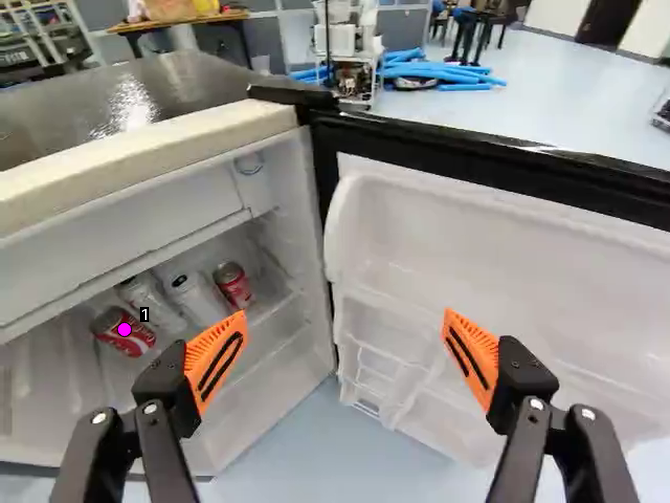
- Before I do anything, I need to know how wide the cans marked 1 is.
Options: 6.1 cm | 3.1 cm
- 6.1 cm
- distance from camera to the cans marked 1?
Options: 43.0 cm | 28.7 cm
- 43.0 cm
